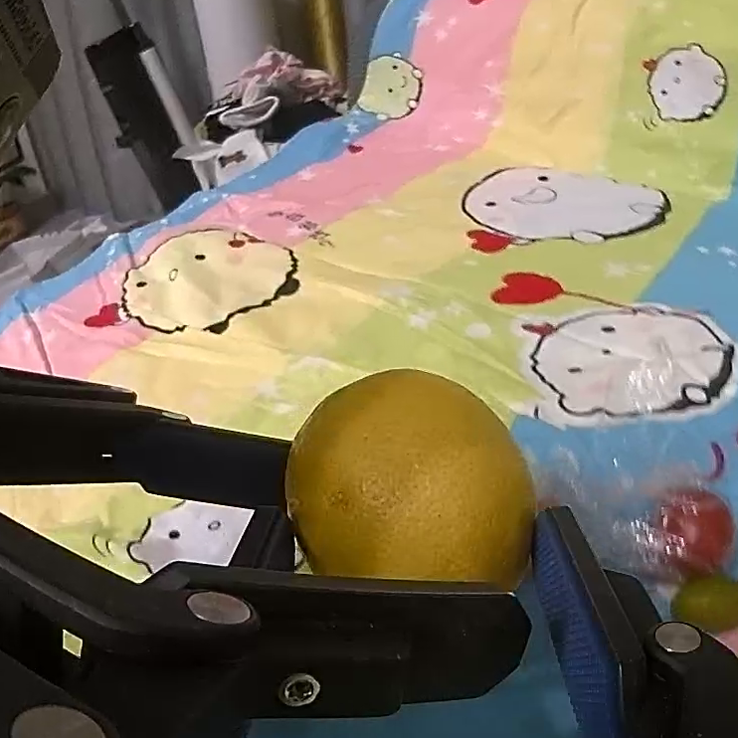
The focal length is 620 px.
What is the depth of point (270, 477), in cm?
14.8
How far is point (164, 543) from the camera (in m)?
0.235
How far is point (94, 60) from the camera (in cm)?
113.5
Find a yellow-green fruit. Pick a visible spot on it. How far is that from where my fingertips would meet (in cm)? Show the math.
Where the fingertips would meet: pixel (417, 531), depth ≈ 12.9 cm
Yellow-green fruit: pixel (408, 479), depth ≈ 10.3 cm
Ahead = object depth − fingertip depth = 10.3 − 12.9 = -2.6 cm
Right of the fingertips ≈ -0.2 cm
Down from the fingertips ≈ -1.7 cm
Straight-line distance = √(ahead² + right² + down²) = √((-2.6)² + (-0.2)² + (-1.7)²) = 3.1 cm
